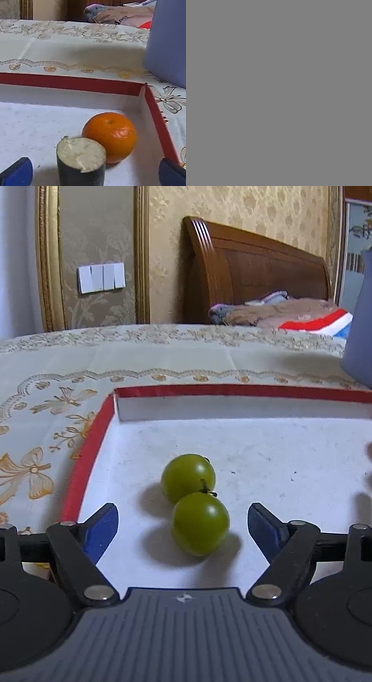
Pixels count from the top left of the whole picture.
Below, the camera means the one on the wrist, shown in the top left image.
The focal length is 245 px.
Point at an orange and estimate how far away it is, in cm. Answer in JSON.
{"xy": [110, 137], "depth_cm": 18.4}
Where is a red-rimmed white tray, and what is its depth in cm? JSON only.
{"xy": [24, 80], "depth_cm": 24.9}
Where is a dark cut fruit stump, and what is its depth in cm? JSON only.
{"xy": [81, 171], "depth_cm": 15.0}
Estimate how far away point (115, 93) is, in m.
0.256
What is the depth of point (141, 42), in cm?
49.0
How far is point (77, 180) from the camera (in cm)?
15.5
